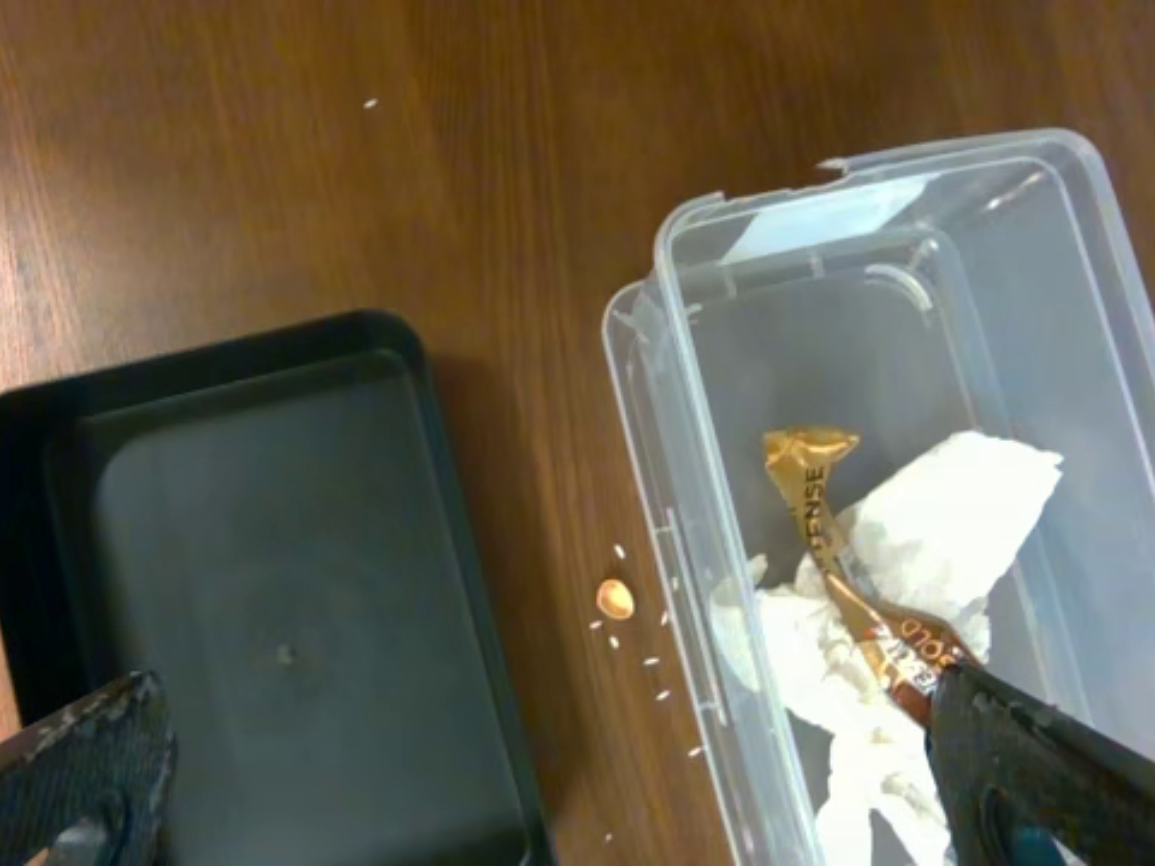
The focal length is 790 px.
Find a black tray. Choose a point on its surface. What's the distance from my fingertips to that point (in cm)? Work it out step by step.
Where the fingertips would meet: at (550, 712), depth: about 9.5 cm
Black tray: at (222, 513), depth: about 35.2 cm
Ahead = object depth - fingertip depth = 35.2 - 9.5 = 25.7 cm
Right of the fingertips: about -15.1 cm
Down from the fingertips: about 0.1 cm
Distance = sqrt(ahead^2 + right^2 + down^2) = sqrt(25.7^2 + (-15.1)^2 + 0.1^2) = 29.8 cm
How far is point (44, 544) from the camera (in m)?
0.34
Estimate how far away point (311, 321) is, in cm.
36.7
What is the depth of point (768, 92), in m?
0.41
